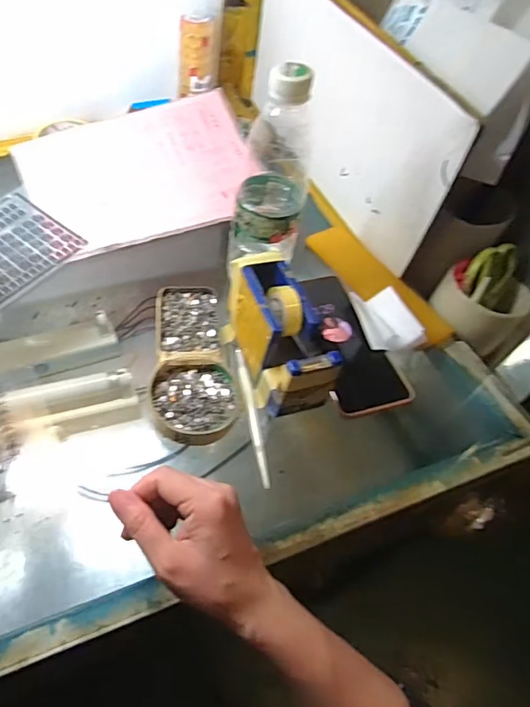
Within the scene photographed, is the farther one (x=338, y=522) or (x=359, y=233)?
(x=359, y=233)

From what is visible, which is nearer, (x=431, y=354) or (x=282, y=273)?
(x=282, y=273)

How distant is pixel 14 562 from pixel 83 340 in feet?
0.971

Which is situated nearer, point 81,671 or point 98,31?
point 81,671

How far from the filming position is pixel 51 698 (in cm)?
52.9

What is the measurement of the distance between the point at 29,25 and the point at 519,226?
0.755 meters

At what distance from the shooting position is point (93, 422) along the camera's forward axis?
57.4 cm

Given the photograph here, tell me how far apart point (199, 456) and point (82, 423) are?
0.152 metres

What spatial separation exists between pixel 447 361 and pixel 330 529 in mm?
235

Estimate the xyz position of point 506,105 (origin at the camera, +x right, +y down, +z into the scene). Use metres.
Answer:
(0.222, -0.239, 0.486)

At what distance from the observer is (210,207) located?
0.602m

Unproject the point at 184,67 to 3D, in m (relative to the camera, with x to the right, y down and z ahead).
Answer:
(-0.119, -0.411, 0.652)

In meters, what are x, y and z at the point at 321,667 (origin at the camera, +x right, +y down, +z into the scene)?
(0.030, 0.192, 0.317)

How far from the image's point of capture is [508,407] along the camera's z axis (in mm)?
507

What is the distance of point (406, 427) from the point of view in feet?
2.158

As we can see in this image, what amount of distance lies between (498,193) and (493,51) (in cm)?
15.5

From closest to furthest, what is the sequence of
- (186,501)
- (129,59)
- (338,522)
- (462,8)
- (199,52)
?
(186,501)
(338,522)
(462,8)
(199,52)
(129,59)

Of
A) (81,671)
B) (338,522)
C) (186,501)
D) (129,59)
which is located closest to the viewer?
(186,501)

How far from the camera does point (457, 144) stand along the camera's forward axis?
1.437ft

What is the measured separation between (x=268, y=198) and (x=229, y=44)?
0.391 m

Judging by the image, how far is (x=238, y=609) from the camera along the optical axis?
31.2 cm

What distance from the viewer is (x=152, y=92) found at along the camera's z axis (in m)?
0.719

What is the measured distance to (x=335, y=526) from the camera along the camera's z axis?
1.323 ft
